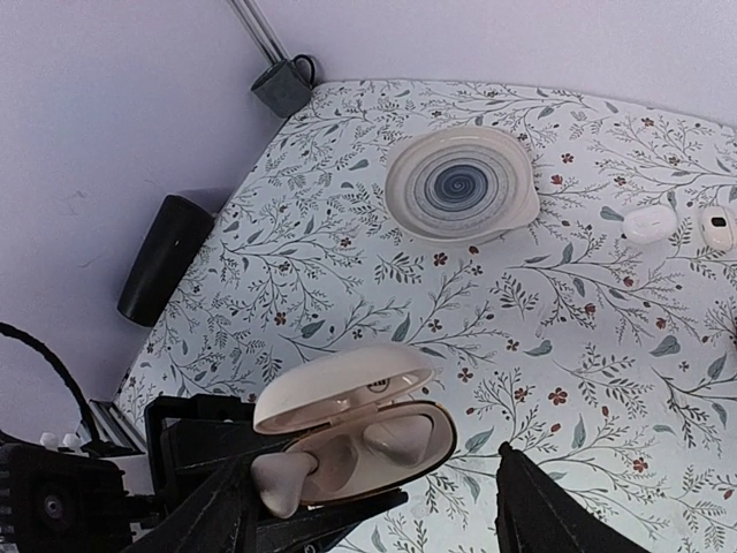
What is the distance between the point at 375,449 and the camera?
101 millimetres

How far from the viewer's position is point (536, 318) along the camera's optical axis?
1.199ft

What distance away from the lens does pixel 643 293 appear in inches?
13.04

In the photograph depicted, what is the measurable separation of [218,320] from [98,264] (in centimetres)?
23.9

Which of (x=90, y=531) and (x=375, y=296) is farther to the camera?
(x=375, y=296)

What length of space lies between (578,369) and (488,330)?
0.10m

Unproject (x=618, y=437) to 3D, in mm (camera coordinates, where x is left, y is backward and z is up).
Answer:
(-223, -282, -145)

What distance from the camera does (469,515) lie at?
0.983 feet

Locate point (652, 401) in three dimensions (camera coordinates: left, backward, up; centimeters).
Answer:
(-25.9, -28.3, -11.6)

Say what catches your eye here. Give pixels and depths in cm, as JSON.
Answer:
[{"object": "case", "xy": [346, 444], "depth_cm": 10.5}, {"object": "dark mug", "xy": [282, 86], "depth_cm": 66.1}, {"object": "spiral-patterned plate", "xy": [461, 184], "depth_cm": 46.4}, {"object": "black cylinder", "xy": [165, 259], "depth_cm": 55.9}]

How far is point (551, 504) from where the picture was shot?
2.51 inches

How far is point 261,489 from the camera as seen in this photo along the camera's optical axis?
0.300 ft

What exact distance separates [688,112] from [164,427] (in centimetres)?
66.5

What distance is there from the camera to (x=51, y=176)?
1.401 feet

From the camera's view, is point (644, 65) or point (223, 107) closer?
point (644, 65)

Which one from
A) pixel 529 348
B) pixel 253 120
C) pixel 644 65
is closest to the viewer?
pixel 529 348

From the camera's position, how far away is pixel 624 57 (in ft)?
1.28

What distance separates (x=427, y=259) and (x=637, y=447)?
0.980 feet
